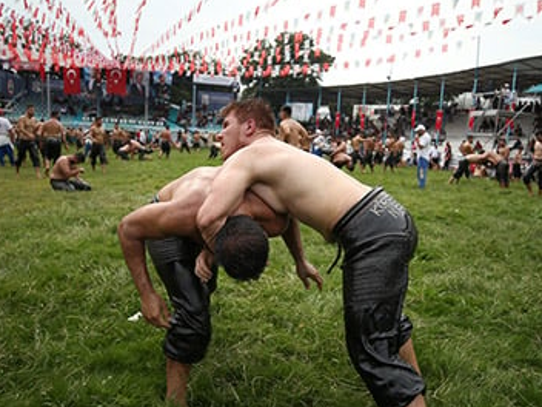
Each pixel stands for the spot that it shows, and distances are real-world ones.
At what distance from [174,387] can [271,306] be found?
1430 millimetres

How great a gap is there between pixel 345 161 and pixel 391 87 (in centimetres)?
1969

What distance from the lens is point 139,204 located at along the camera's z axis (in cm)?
751

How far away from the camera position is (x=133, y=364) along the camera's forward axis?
2564 mm

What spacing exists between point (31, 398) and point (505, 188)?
42.4 feet

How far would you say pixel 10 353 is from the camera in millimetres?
2590

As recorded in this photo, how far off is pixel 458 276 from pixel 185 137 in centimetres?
2247

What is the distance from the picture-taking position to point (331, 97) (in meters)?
42.7

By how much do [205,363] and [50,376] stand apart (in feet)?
2.86

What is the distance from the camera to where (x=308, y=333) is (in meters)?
3.07

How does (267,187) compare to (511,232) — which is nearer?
(267,187)

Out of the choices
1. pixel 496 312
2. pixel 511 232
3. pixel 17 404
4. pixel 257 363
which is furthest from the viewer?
pixel 511 232

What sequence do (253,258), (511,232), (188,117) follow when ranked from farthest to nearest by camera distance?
(188,117), (511,232), (253,258)

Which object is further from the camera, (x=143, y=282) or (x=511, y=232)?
(x=511, y=232)

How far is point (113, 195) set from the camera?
28.2 feet

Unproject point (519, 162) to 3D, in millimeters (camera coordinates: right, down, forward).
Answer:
(9000, -1439, 14994)

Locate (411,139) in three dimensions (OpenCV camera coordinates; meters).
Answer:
(10.22, -4.53, 30.32)

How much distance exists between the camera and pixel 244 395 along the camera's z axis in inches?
89.7

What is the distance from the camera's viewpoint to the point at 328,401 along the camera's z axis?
2237 millimetres

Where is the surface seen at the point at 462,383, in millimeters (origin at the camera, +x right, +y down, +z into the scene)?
(1135, 1062, 2382)

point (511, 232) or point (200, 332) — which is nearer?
point (200, 332)

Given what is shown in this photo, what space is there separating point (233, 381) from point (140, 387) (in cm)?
52

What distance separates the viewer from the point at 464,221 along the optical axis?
280 inches
